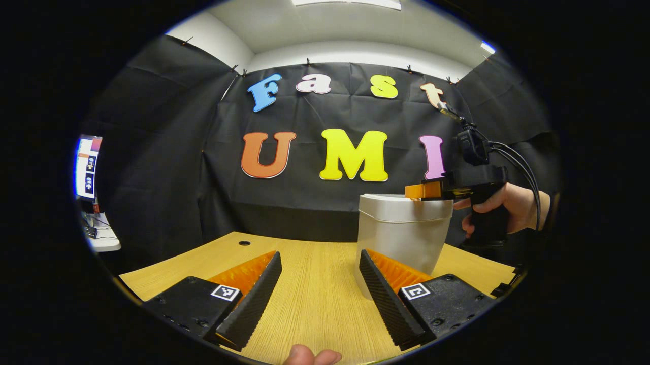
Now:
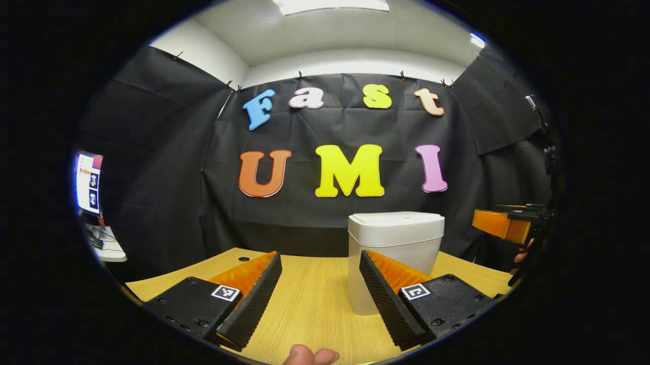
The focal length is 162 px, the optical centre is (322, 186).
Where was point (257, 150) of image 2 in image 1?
[261, 132]
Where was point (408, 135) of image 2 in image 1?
[412, 125]
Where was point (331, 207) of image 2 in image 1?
[335, 190]
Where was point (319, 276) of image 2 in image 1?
[323, 259]
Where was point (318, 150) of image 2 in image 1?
[324, 133]
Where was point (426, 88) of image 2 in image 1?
[432, 83]
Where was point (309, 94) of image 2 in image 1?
[316, 80]
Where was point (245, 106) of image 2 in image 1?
[250, 89]
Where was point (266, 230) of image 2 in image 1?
[268, 213]
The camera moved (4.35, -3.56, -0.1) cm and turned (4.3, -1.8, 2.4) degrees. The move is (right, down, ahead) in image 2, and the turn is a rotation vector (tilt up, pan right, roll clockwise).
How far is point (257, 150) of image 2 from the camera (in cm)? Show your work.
Match in image 1: (261, 132)
Lens distortion: too large to triangulate
Estimated depth ~ 85.9 cm
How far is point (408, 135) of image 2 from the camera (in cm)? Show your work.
Match in image 1: (412, 125)
Lens distortion: too large to triangulate
Estimated depth ~ 80.4 cm
